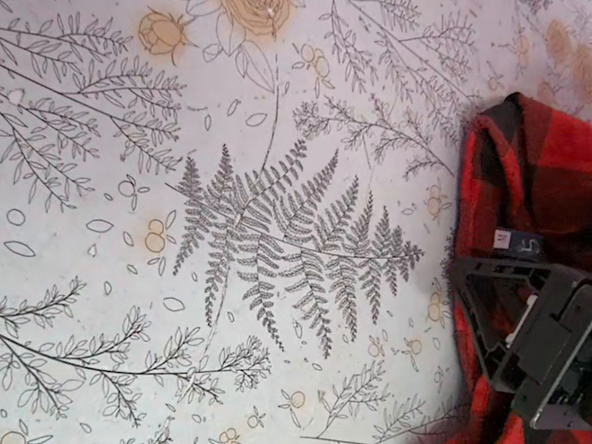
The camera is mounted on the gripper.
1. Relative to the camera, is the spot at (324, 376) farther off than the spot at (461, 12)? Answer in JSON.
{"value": false}
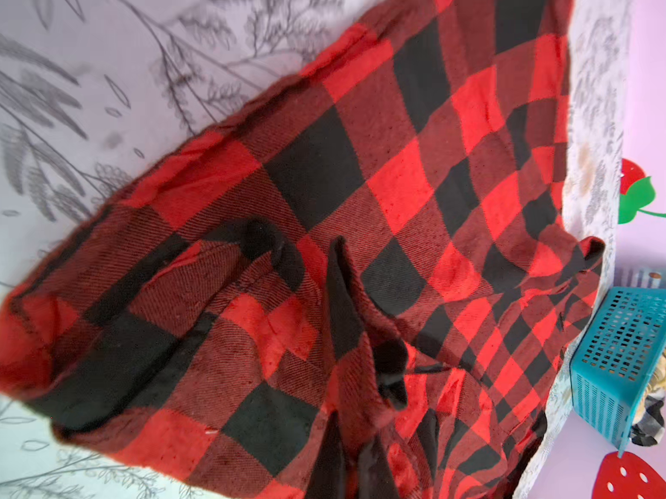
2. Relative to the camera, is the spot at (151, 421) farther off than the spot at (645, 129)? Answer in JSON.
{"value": false}
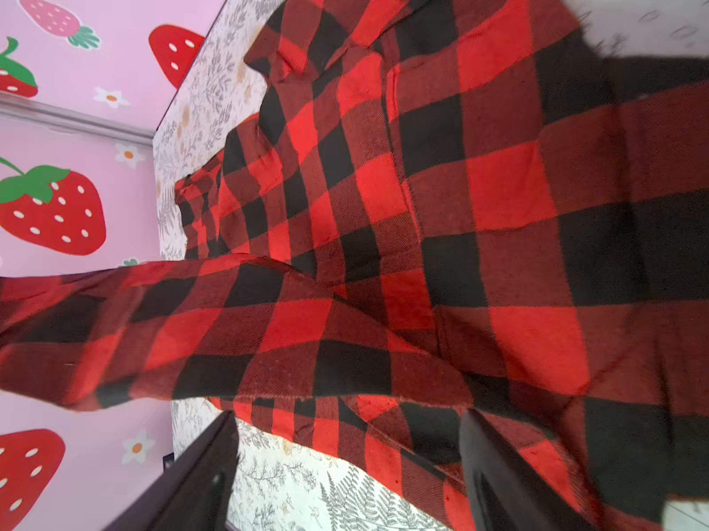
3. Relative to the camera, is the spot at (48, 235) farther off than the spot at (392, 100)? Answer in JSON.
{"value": true}
